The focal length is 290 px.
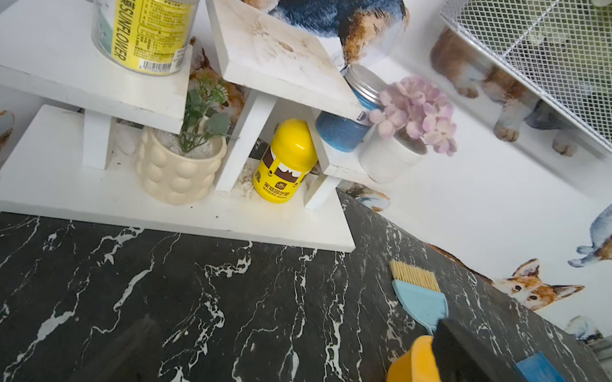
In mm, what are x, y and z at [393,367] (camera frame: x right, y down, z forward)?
(110, 207, 382)

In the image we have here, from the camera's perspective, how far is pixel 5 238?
0.886 feet

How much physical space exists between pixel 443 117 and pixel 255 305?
0.992 ft

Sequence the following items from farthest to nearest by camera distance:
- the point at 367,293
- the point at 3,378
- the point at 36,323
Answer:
the point at 367,293 → the point at 36,323 → the point at 3,378

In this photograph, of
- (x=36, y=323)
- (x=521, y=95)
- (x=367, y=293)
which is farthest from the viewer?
(x=521, y=95)

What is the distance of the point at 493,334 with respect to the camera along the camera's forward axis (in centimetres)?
56.5

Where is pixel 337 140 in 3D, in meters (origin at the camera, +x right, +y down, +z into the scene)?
(0.040, -0.061, 0.366)

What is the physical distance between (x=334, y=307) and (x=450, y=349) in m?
0.345

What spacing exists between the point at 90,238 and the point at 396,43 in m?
0.511

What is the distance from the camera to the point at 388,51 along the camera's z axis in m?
0.496

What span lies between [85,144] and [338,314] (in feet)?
1.220

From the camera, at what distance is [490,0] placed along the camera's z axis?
1.146 ft

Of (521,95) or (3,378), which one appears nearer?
(3,378)

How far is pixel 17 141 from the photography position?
34.6 cm

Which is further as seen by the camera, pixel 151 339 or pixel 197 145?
pixel 197 145

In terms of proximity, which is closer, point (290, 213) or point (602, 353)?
point (290, 213)

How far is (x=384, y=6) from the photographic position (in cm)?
45.9

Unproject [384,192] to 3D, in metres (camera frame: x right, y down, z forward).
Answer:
(0.168, 0.001, 0.635)

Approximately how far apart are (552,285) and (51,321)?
2.923ft

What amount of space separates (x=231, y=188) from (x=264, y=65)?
20.4 cm

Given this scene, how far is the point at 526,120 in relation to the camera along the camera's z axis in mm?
521

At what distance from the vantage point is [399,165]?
0.355m

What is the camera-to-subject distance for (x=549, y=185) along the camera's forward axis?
570 mm
